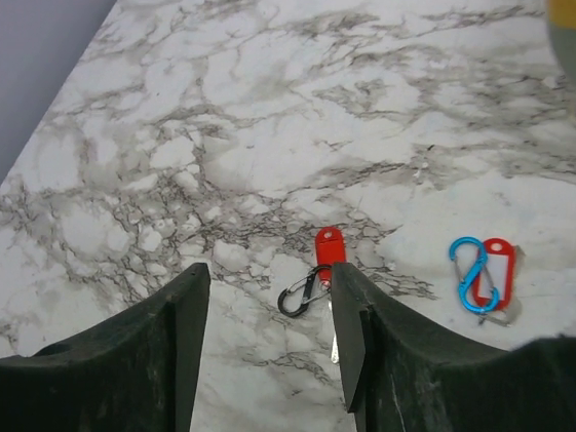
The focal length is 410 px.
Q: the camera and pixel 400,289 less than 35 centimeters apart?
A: yes
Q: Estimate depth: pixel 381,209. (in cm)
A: It's roughly 30.7 centimeters from the lens.
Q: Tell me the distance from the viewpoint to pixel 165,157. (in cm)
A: That's 42.4 centimeters.
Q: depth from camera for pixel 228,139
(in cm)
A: About 40.1 centimeters.
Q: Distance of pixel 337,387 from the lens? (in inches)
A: Looks like 10.4 inches.
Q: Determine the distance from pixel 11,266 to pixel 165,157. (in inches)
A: Estimated: 8.5 inches.
